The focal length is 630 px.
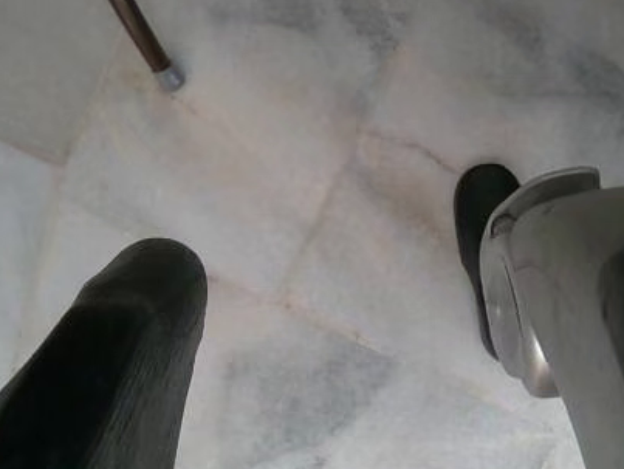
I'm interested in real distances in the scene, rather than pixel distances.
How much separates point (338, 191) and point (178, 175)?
15.8cm

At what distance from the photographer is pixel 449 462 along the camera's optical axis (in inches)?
24.08

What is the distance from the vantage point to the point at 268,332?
2.071 ft

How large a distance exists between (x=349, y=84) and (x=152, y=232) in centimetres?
24.3

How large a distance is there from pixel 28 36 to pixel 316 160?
1.021 feet

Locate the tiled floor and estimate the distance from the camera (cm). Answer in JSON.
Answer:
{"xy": [372, 54], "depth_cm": 58.4}

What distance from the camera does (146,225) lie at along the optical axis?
0.641 metres

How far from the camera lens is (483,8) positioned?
1.843 feet

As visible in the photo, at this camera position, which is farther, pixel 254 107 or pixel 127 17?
pixel 254 107

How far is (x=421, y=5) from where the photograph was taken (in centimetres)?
57.1

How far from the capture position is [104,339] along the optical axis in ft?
0.237

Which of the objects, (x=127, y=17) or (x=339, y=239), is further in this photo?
(x=339, y=239)

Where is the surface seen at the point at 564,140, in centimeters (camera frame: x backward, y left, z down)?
(-56.2, -23.1, -8.6)

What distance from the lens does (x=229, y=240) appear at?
0.628m

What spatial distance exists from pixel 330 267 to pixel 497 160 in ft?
0.614

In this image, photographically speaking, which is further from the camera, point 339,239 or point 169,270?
point 339,239

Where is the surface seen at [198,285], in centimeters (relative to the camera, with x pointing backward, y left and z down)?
(-10.2, 1.8, 0.8)

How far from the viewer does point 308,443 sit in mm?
636
